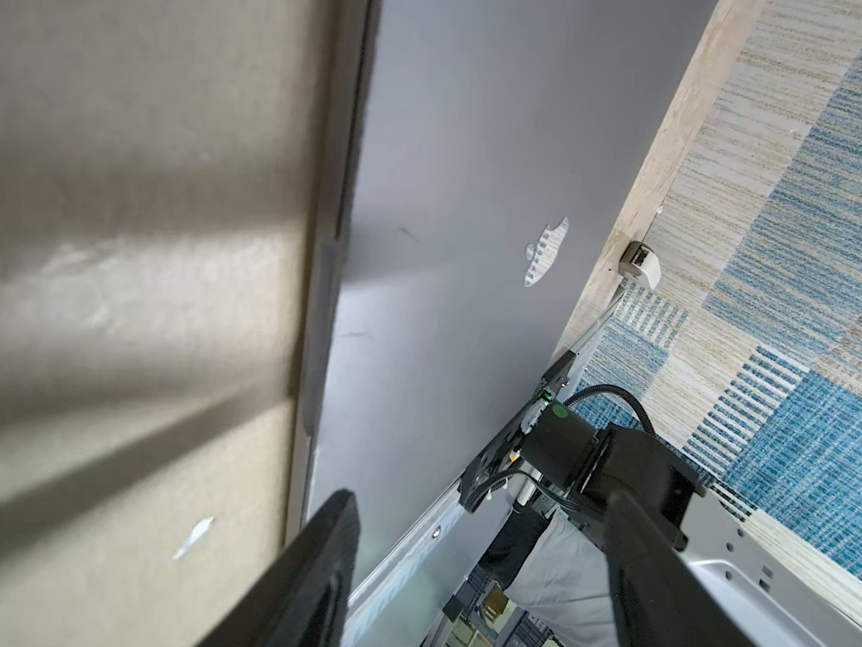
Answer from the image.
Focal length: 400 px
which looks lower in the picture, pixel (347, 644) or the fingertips pixel (347, 644)
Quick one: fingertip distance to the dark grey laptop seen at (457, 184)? ~7.5 cm
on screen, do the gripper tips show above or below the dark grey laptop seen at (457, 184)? below
